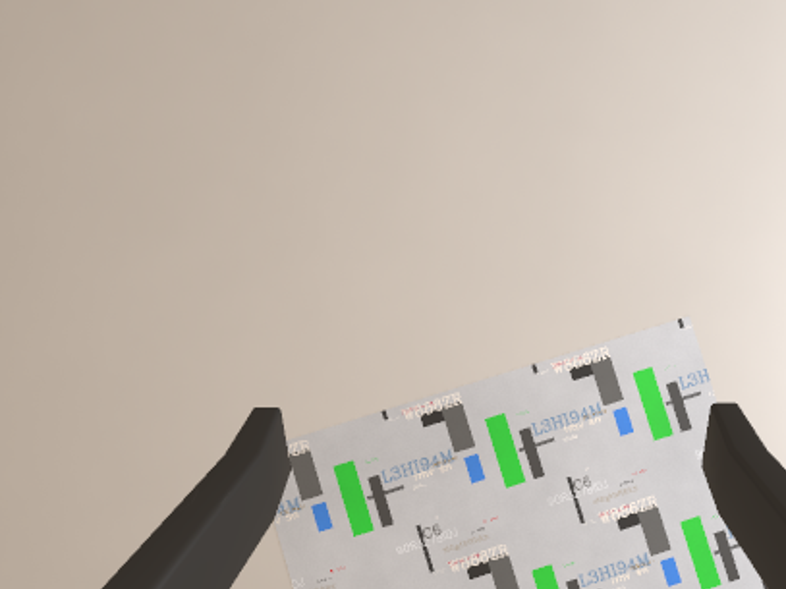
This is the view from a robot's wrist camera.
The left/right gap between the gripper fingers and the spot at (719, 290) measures 10.6 cm to the right.
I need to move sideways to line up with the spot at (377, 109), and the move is 5.5 cm to the left.
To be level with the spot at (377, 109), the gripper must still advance 22.8 cm.
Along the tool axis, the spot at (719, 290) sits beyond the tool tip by 18.4 cm.
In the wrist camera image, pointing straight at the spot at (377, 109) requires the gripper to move up.
